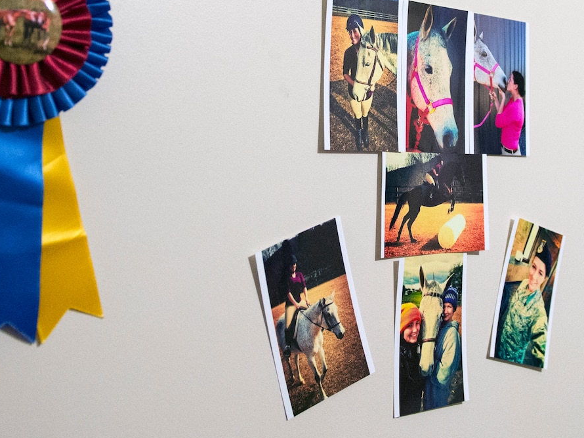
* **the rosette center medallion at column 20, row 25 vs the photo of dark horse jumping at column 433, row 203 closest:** The rosette center medallion.
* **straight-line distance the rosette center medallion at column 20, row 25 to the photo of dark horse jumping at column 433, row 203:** 16.4 inches.
